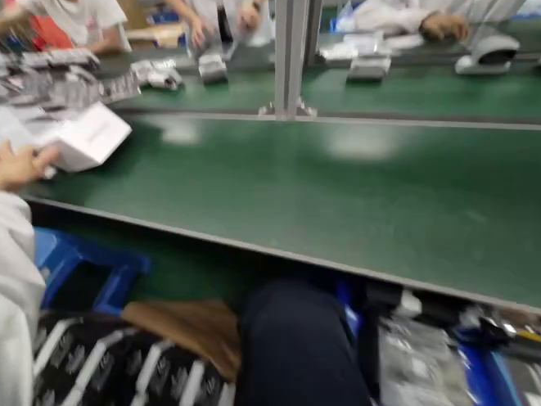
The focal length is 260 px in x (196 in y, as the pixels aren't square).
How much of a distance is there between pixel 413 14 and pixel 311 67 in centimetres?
43.9

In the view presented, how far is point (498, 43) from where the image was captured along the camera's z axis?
1.840 ft

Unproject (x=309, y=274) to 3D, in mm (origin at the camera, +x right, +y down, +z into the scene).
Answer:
(47, 128, 400)

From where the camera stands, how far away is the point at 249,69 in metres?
0.999

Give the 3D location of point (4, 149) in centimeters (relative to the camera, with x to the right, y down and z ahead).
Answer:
(-45.2, -11.6, 33.3)

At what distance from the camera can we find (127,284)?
847 millimetres

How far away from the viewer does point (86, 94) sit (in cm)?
50.7

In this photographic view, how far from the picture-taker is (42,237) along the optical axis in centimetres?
57.6

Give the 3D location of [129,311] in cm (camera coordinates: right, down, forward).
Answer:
(-36.7, 37.4, 65.7)

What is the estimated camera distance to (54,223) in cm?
60.0

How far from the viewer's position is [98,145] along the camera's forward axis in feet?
1.205

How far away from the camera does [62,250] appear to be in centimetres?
61.0

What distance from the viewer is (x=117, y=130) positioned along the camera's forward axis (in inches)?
15.96
